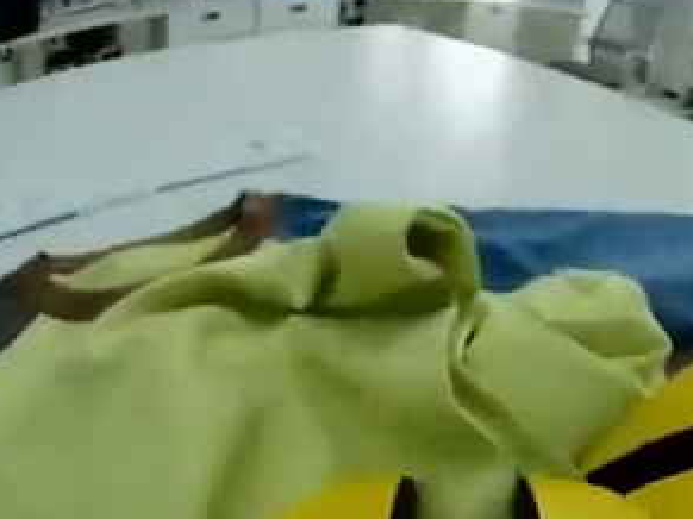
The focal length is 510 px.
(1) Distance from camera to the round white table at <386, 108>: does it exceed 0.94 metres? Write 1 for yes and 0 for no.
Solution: 0
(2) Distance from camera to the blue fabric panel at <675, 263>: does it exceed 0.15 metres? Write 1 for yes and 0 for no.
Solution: 1
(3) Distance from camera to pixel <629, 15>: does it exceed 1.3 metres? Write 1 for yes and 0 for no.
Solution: 1
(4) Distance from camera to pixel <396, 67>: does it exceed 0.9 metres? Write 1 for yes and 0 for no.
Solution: 0
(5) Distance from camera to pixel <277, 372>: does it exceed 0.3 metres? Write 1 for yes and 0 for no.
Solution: 0
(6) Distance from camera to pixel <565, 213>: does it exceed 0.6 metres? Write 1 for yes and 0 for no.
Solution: 0
